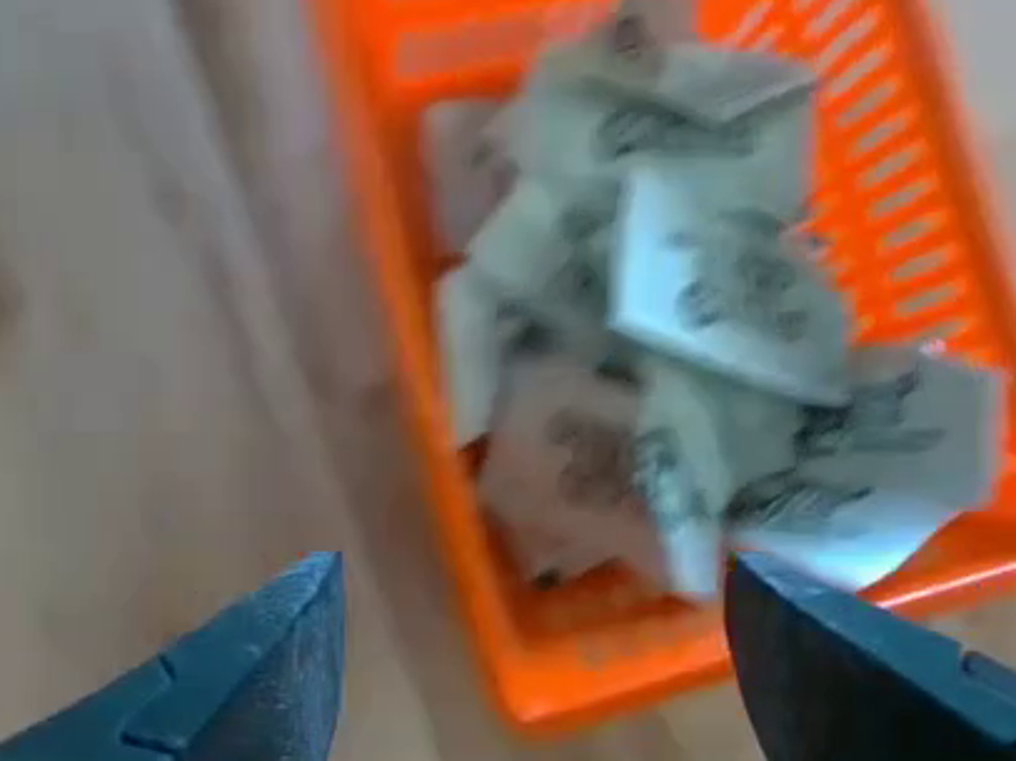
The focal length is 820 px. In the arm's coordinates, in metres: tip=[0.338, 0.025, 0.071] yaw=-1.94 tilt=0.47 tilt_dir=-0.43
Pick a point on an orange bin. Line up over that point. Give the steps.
Orange bin: at (597, 644)
Spot straight below the gripper: (501, 563)
Error right in the image ~ 0.016 m
Error up in the image ~ -0.014 m
Image right, in the arm's axes = (cos(yaw), sin(yaw)) = (cos(-1.94), sin(-1.94)) = (-0.361, -0.933)
Image up, in the arm's axes = (-sin(yaw), cos(yaw)) = (0.933, -0.361)
Move = error right * image right + error up * image up = 0.016 * (-0.361, -0.933) + (-0.014) * (0.933, -0.361) = (-0.019, -0.010) m
New position = tip + move = (0.338, 0.025) + (-0.019, -0.010) = (0.319, 0.015) m
Length of the move = sqrt((-0.019)**2 + (-0.010)**2) = 0.021 m
Lined up before the move (within 0.02 m)? 0.021 >= 0.02, so no
